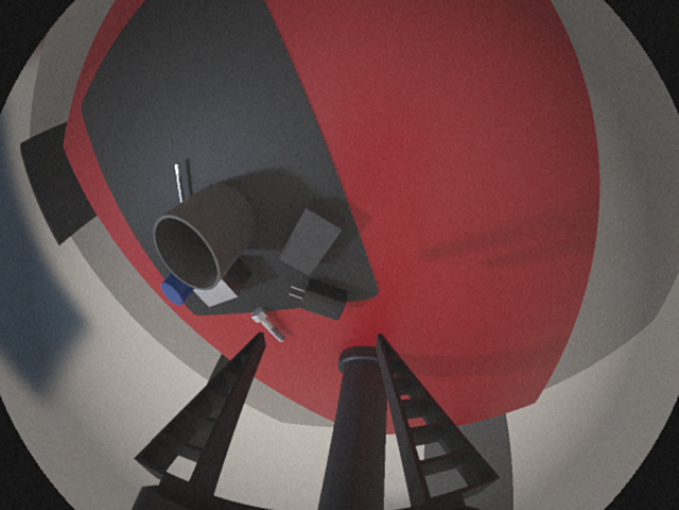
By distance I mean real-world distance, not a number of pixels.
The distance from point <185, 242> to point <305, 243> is 0.135 meters.
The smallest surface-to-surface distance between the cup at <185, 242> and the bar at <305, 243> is 0.036 meters.
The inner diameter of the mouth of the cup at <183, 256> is 0.075 meters.
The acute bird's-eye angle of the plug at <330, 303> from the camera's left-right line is 18 deg.
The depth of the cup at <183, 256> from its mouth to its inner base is 0.067 meters.
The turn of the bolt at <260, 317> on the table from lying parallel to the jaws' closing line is 63 deg.
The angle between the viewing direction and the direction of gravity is 37 deg.
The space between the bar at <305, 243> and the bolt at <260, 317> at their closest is 0.114 meters.
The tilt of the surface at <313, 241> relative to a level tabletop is 0 deg.
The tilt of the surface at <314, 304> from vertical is 89 deg.
